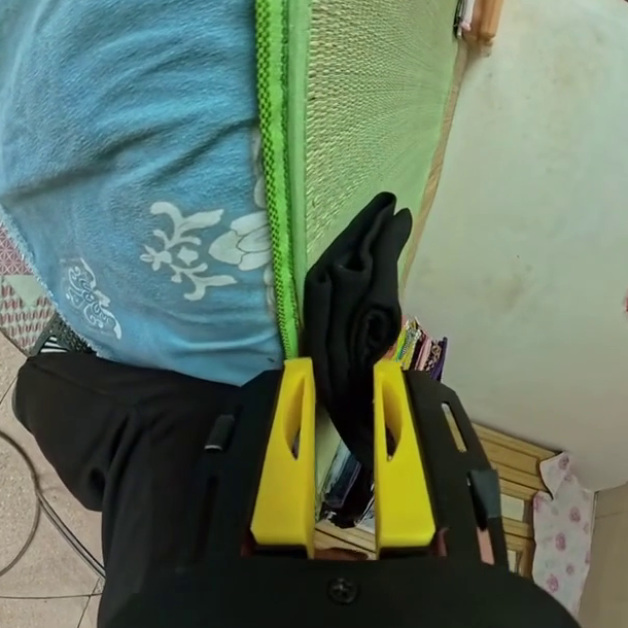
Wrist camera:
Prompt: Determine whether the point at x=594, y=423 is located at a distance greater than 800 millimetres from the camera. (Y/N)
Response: Y

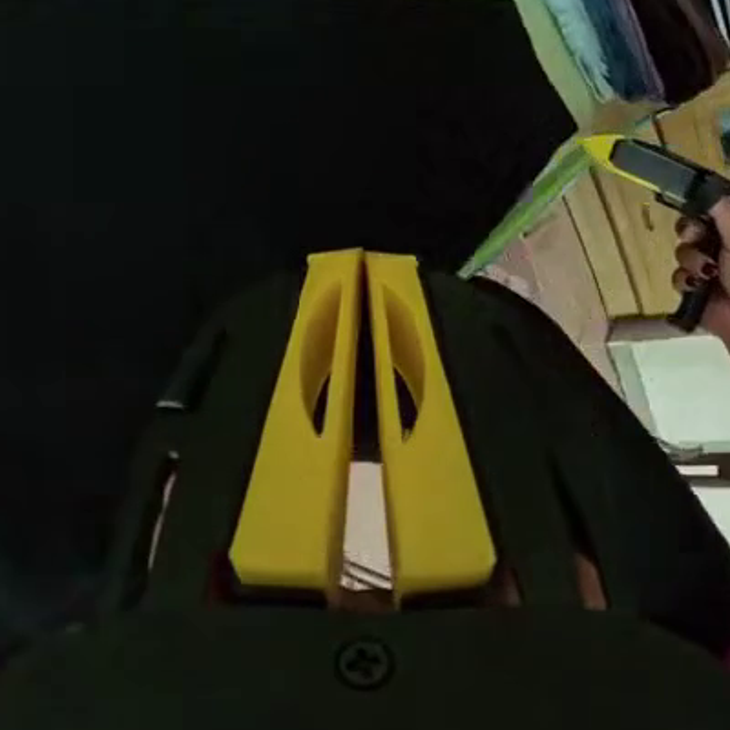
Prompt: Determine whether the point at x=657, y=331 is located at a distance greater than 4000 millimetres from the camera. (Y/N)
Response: N

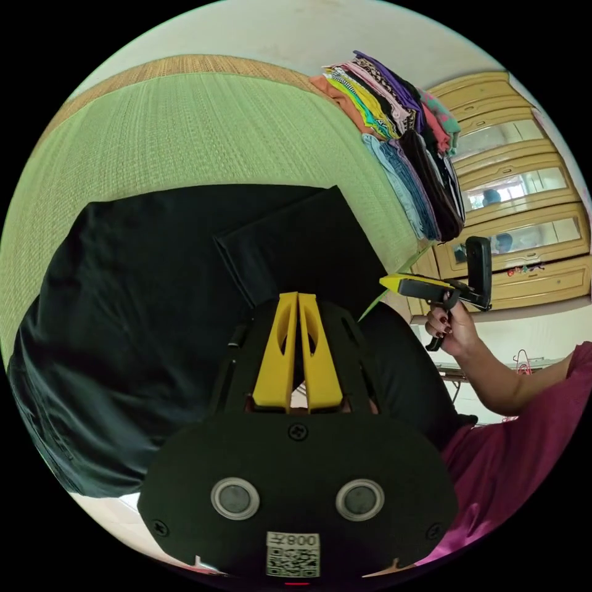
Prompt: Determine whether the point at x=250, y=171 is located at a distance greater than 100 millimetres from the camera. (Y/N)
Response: Y

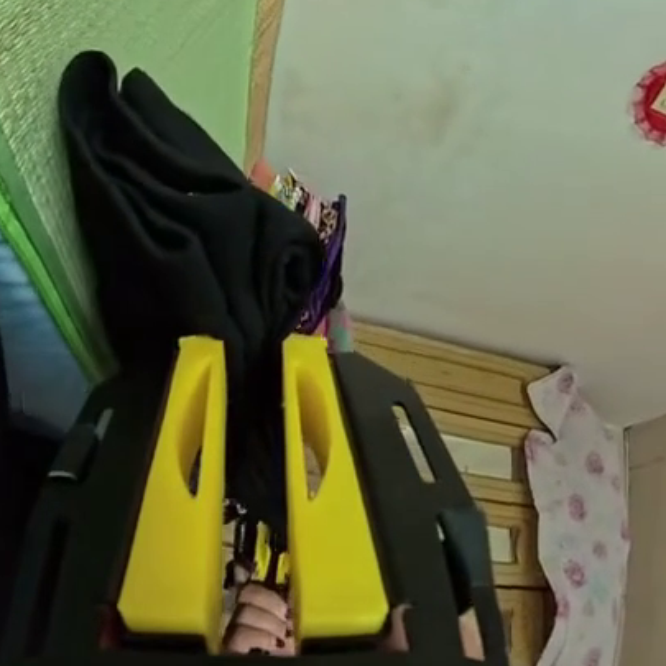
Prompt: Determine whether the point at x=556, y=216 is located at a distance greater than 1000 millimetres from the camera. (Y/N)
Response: Y

